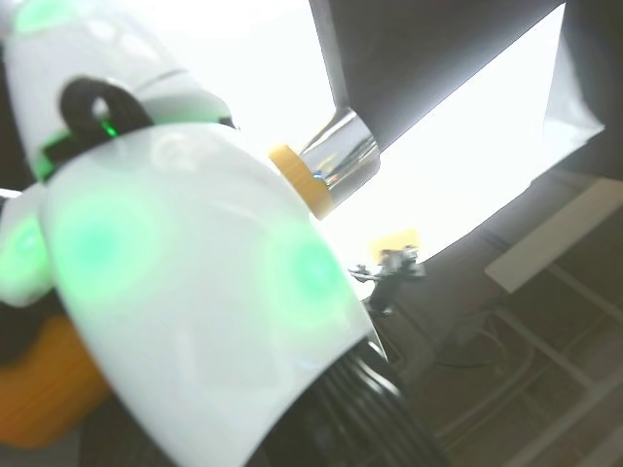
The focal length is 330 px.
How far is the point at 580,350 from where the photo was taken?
1.856m

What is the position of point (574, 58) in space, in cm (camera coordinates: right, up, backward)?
(39.5, 32.1, -49.3)

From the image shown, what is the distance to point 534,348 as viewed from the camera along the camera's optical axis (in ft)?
6.565

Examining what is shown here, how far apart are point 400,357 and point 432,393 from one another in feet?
1.103

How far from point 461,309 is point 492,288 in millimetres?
235

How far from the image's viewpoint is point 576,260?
196.7 centimetres

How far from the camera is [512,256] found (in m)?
1.788

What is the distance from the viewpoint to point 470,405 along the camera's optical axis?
2.064 meters

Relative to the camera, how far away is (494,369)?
2091mm

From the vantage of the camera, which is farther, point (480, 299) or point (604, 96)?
point (480, 299)

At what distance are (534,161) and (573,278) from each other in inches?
70.87

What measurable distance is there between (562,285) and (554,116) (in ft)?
6.092

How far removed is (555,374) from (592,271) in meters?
0.663

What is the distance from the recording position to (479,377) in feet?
6.929

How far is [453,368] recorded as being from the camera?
216.7cm

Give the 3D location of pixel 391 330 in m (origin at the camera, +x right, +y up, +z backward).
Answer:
(0.448, -0.453, -2.150)

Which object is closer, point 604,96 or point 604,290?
point 604,96

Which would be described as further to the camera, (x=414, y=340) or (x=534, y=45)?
(x=414, y=340)

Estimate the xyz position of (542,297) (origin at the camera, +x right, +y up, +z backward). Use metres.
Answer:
(1.405, -0.226, -2.032)

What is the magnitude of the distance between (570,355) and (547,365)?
140mm

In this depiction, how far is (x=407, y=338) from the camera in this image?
7.047 feet
